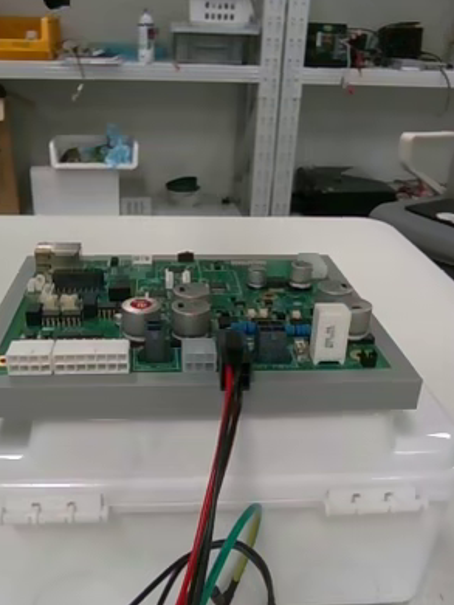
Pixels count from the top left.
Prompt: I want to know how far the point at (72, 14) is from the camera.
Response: 2.54m.

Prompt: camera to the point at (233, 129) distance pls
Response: 2.74m.

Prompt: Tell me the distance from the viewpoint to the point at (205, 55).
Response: 2.52m.

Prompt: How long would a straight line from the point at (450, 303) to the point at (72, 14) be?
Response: 2.31m.

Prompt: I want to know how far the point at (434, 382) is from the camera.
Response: 0.57m.

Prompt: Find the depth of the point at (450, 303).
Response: 0.75m.

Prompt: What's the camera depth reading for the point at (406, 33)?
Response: 2.75m.

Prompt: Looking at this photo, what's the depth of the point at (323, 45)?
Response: 2.47m.

